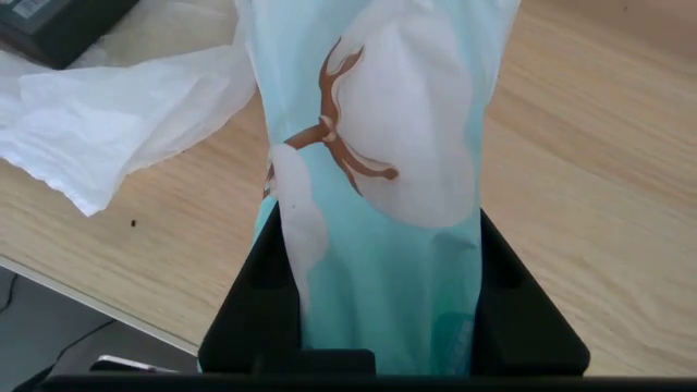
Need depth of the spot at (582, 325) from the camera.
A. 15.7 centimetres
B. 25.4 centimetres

B

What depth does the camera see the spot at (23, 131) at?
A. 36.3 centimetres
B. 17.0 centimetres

B

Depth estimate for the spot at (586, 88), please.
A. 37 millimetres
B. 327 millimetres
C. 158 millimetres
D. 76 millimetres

B

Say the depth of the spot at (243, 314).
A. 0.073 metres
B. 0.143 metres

A

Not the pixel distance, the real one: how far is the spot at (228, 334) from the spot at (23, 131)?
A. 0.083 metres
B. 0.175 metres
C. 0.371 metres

B

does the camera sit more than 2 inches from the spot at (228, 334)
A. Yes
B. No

A

